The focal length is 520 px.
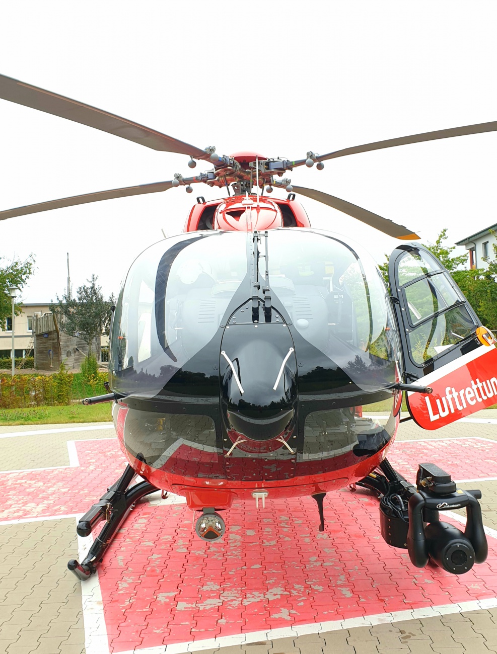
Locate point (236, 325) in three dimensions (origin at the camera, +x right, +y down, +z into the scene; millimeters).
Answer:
(-64, -7, 2746)

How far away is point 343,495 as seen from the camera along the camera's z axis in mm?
6180

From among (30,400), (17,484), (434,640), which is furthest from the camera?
(30,400)

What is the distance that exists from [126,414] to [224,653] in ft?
4.97

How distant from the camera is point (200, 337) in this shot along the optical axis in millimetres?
2816

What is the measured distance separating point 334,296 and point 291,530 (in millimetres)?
3017

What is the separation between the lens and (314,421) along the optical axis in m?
2.77

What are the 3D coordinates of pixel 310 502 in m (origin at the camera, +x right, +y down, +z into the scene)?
(0.71, 2.03, 6.03)

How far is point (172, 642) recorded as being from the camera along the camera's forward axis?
319 centimetres

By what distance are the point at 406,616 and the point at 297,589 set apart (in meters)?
0.81

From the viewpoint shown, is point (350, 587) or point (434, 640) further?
point (350, 587)

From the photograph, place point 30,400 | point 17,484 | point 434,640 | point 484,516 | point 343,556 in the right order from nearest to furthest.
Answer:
point 434,640 → point 343,556 → point 484,516 → point 17,484 → point 30,400

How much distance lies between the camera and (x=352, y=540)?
484 cm

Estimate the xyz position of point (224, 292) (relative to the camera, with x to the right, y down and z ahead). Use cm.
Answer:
(-14, -20, 302)

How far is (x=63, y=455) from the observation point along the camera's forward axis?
873cm

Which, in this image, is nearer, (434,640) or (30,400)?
(434,640)

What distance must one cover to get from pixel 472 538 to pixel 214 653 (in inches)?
65.2

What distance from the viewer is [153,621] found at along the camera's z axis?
346cm

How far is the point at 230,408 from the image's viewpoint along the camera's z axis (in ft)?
8.26

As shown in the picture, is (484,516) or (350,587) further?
(484,516)

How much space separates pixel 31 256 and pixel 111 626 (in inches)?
990

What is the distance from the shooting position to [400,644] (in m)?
3.10

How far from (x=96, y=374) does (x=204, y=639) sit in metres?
13.0
